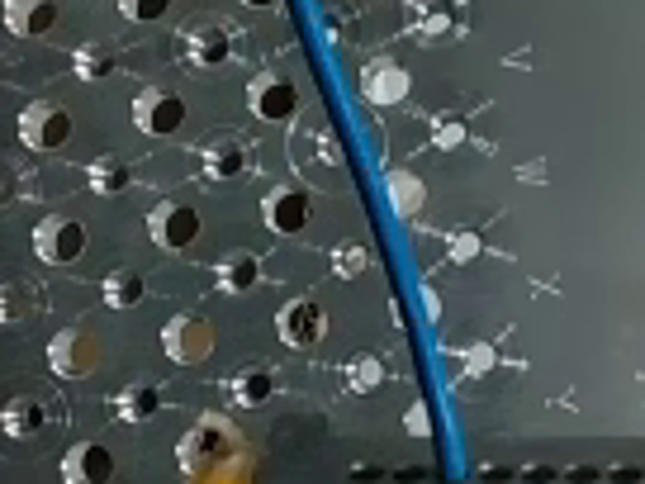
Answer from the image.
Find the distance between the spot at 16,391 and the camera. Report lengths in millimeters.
Looks like 255 mm.
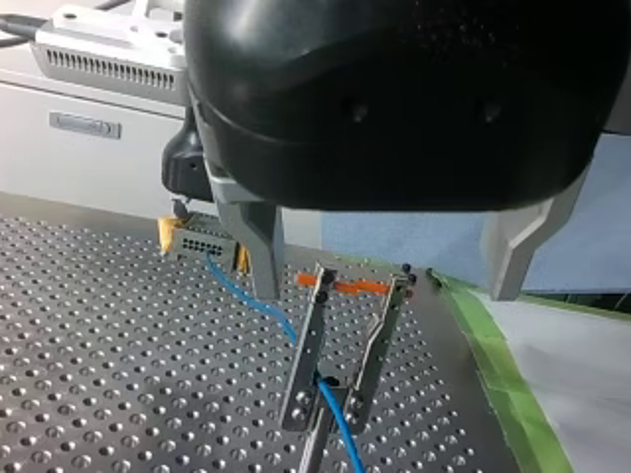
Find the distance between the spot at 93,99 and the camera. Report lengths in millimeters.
Looks like 1067 mm.
